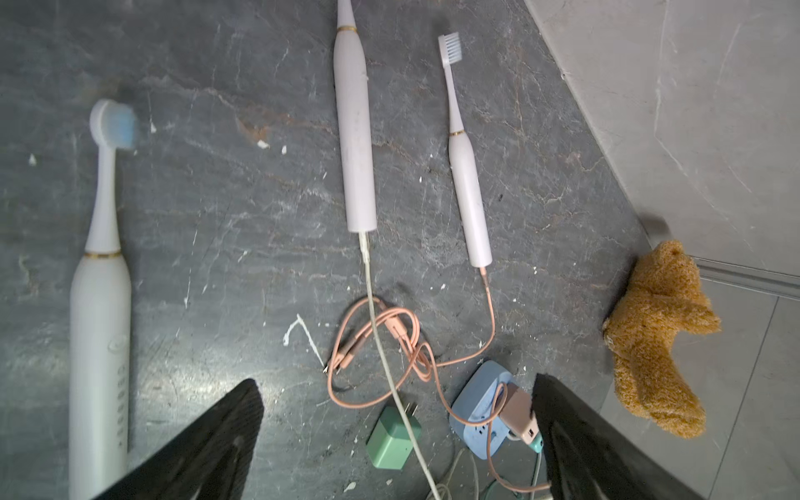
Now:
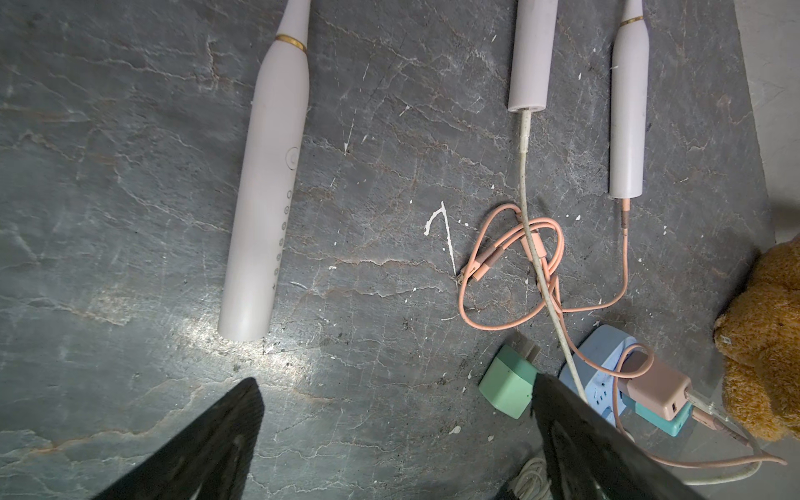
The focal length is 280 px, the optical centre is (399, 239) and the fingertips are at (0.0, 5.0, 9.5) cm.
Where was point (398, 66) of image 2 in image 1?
[228, 224]
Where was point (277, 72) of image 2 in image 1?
[86, 285]
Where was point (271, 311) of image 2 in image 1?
[126, 455]
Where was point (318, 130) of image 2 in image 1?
[154, 296]
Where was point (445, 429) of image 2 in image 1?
[339, 489]
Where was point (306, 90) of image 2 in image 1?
[125, 286]
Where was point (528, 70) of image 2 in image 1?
[355, 205]
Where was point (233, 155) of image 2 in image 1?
[63, 342]
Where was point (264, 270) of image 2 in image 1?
[103, 439]
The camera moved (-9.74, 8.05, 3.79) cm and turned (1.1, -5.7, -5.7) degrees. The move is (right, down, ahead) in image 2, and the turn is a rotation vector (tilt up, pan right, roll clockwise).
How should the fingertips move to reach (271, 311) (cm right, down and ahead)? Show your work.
Match in image 1: (126, 455)
Lens distortion: small
With the camera's turn undone = (126, 455) rotated by (-1.1, 5.7, 5.7) degrees = (155, 419)
Parallax in x = 155 - 271 = -116 px
Pixels from centre = 155 - 399 = -244 px
Depth = (focal length × move right - pixels from centre × move ahead) / parallax = (280 × (-9.74) - (-244) × 3.79) / (-116) = (-2727.2 - (-924.76)) / (-116) = -1802.44 / (-116) = 15.5 cm
Right of the camera ≈ -7.1 cm
Down from the camera ≈ 3.7 cm
Offset = (right, down, depth) - fingertips = (-7.1, 3.7, 15.5) - (0.0, 5.0, 9.5) = (-7.1, -1.3, 6.0) cm
Is that point where the fingertips would close? no
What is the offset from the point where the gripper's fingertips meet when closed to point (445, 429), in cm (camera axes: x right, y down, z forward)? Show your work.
Match in image 1: (339, 489)
Lens distortion: small
With the camera's turn undone = (339, 489) rotated by (-1.1, 5.7, 5.7) degrees = (342, 488)
Parallax in x = 342 - 445 = -103 px
Pixels from centre = 342 - 399 = -57 px
Depth = (focal length × move right - pixels from centre × move ahead) / parallax = (280 × (-9.74) - (-57) × 3.79) / (-103) = (-2727.2 - (-216.03)) / (-103) = -2511.17 / (-103) = 24.4 cm
Right of the camera ≈ 4.0 cm
Down from the camera ≈ 15.5 cm
Offset = (right, down, depth) - fingertips = (4.0, 15.5, 24.4) - (0.0, 5.0, 9.5) = (4.0, 10.5, 14.9) cm
Is that point where the fingertips would close? no
